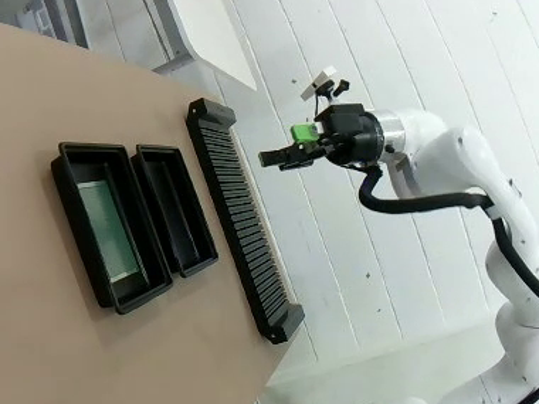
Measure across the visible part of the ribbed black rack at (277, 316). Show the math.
Physical size ~ 46.5 cm
Opposite edges: (203, 99), (287, 339)
Apparent size = sqrt((287 - 203)**2 + (339 - 99)**2) = 254 px
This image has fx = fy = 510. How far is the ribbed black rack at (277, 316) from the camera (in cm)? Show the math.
Depth = focal length * physical size / apparent size = 510 * 46.5 / 254 = 93.4 cm
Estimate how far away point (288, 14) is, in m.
1.948
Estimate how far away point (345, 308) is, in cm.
210.7
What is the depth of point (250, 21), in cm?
200.0
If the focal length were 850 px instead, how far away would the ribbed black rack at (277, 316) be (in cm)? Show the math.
Depth = focal length * physical size / apparent size = 850 * 46.5 / 254 = 155.6 cm
